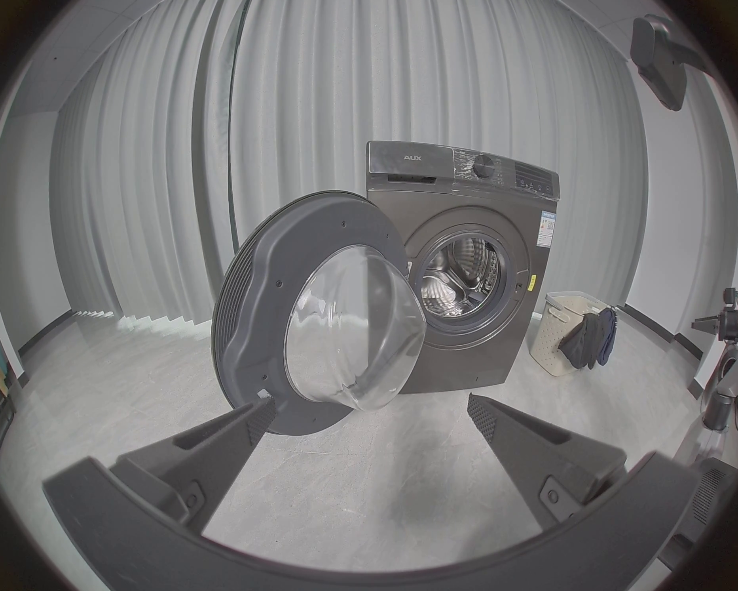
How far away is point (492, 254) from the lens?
61.0 cm

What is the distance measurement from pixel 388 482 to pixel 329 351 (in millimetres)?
501

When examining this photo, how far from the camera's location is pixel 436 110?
2.536ft

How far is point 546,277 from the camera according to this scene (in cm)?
119.2

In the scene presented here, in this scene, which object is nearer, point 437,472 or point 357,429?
point 437,472

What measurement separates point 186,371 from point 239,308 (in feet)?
3.359

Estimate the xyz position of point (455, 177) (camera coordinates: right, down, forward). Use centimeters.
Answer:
(21.3, -29.0, 44.4)

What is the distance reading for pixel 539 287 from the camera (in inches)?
22.63

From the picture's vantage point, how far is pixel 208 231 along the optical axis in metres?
0.947

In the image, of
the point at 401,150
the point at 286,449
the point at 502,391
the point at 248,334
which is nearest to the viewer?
the point at 248,334

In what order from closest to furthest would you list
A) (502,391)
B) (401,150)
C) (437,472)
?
(401,150)
(437,472)
(502,391)

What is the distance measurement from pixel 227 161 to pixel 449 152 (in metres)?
1.048

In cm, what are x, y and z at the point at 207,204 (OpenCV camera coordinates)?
(-87.2, -49.3, 87.8)

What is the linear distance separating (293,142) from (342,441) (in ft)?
4.326

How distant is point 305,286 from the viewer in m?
0.259

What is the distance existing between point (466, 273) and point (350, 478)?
2.758ft

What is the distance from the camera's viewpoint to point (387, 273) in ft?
1.170

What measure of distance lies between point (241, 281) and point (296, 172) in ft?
3.214

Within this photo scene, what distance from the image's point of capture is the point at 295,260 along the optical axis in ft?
0.784

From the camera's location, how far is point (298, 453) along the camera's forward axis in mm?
529

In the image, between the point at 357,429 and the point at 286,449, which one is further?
the point at 357,429

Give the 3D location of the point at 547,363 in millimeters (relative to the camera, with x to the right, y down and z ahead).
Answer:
(878, 333, 790)

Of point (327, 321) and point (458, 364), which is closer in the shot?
point (327, 321)
